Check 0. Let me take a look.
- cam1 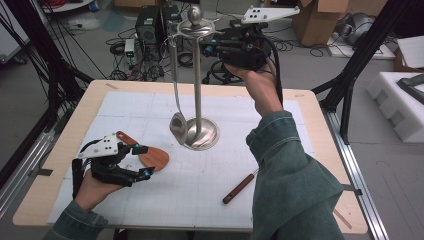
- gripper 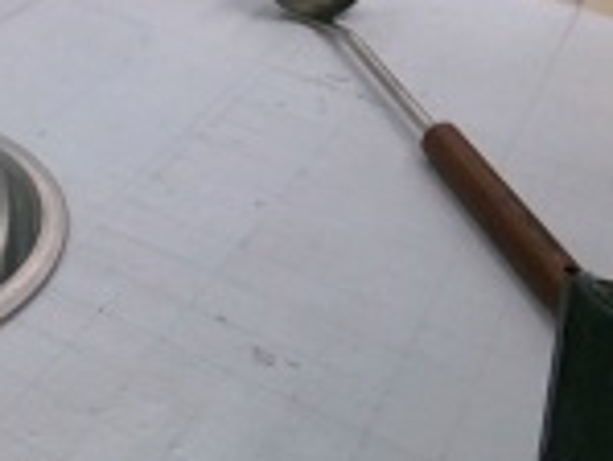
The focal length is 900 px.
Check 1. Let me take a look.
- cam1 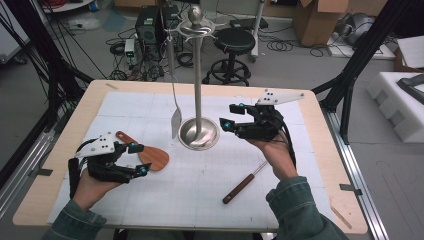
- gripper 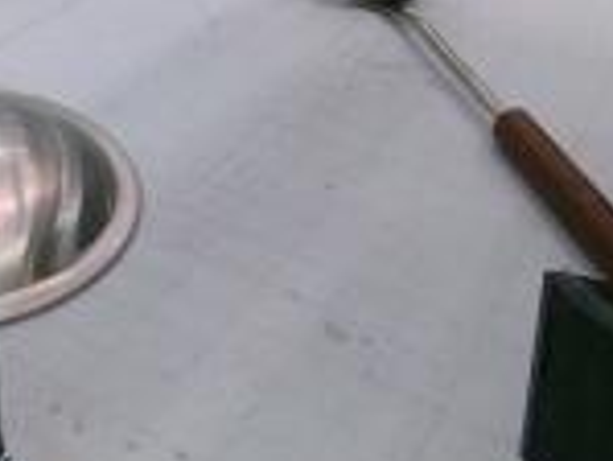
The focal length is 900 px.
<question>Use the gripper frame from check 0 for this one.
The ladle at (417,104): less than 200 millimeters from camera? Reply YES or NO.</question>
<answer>NO.</answer>
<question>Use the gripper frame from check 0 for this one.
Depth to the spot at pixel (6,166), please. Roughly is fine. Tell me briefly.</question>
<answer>About 339 millimeters from the camera.</answer>
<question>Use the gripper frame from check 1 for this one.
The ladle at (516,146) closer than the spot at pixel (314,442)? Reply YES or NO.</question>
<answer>NO.</answer>
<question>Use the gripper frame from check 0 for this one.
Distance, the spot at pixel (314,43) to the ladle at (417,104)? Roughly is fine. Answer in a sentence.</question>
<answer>It comes to 81 millimeters.</answer>
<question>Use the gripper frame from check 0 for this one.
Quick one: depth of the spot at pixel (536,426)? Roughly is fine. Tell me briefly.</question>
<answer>Maybe 290 millimeters.</answer>
